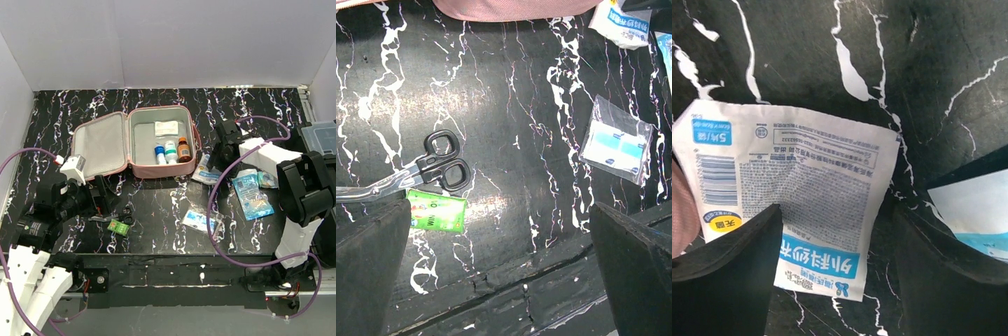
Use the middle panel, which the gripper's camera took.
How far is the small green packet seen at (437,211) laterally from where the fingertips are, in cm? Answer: Roughly 5.9 cm to the left.
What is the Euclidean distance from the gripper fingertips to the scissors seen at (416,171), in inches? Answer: The scissors seen at (416,171) is 6.4 in away.
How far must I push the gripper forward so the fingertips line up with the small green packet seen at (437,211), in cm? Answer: About 6.9 cm.
